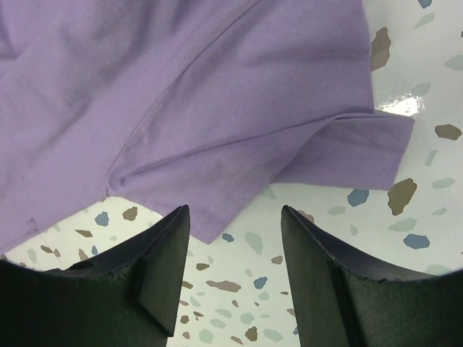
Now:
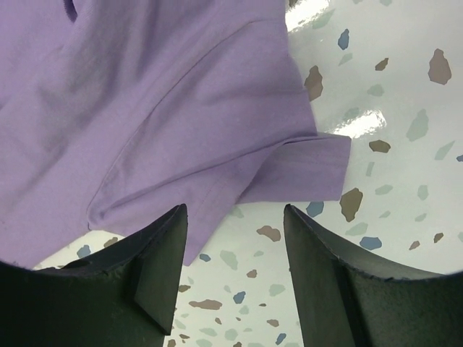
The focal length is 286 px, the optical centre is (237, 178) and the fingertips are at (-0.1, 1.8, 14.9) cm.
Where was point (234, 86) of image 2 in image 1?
[284, 45]
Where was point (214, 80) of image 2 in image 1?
[261, 36]
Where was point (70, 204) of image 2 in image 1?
[90, 167]
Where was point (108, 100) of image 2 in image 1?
[138, 54]
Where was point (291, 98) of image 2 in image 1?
[349, 66]
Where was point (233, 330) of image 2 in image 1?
[249, 314]
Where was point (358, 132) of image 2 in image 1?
[424, 113]
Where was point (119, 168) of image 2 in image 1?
[144, 132]
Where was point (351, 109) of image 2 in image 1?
[421, 84]
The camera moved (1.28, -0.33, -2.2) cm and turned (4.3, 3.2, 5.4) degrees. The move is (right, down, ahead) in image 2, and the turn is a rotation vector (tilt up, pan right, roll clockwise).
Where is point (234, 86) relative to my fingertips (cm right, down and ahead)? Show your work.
Match in image 1: (284, 45)
Lens distortion: small
With the camera's turn undone = (284, 45) rotated by (-4.3, -3.2, -5.4) degrees = (255, 68)
Disparity in x = 255 - 234 = 21 px
Pixels from centre = 255 - 237 = 18 px
Depth = (focal length * move right - pixels from centre * move ahead) / disparity = (286 * 1.28 - 18 * (-2.2)) / 21 = (366.08 - (-39.6)) / 21 = 405.68 / 21 = 19.3 cm
Right of the camera = (x - centre x) * depth / focal length = (234 - 237) * 19.3 / 286 = -0.2 cm
Down from the camera = (y - centre y) * depth / focal length = (86 - 178) * 19.3 / 286 = -6.2 cm
From the fingertips = (right, down, depth) - fingertips = (-0.2, -6.2, 19.3) - (-0.1, 1.8, 14.9) = (-0.1, -8.0, 4.4) cm
Between the fingers? no
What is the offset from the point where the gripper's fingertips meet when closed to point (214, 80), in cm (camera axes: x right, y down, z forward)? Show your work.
Match in image 1: (261, 36)
Lens distortion: small
With the camera's turn undone = (261, 36) rotated by (-4.3, -3.2, -5.4) degrees = (232, 61)
Disparity in y = 61 - 80 = -19 px
Pixels from centre = 61 - 178 = -117 px
Depth = (focal length * move down - pixels from centre * move ahead) / disparity = (286 * (-0.33) - (-117) * (-2.2)) / (-19) = (-94.38 - 257.4) / (-19) = -351.78 / (-19) = 18.5 cm
Right of the camera = (x - centre x) * depth / focal length = (214 - 237) * 18.5 / 286 = -1.5 cm
Down from the camera = (y - centre y) * depth / focal length = (80 - 178) * 18.5 / 286 = -6.3 cm
From the fingertips = (right, down, depth) - fingertips = (-1.5, -6.3, 18.5) - (-0.1, 1.8, 14.9) = (-1.4, -8.1, 3.6) cm
Between the fingers? no
